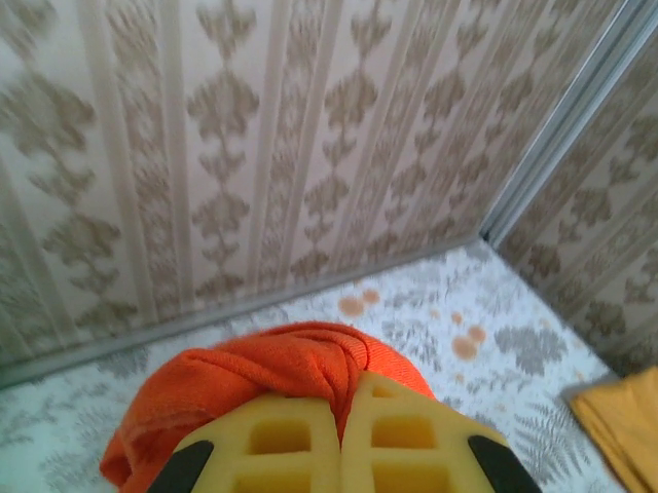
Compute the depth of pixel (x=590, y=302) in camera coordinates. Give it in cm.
69.8
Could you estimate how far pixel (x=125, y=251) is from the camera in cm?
43.2
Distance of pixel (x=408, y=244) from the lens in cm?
73.8
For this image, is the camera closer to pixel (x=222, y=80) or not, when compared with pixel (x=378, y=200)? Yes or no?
Yes.
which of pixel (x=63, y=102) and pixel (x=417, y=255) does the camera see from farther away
pixel (x=417, y=255)
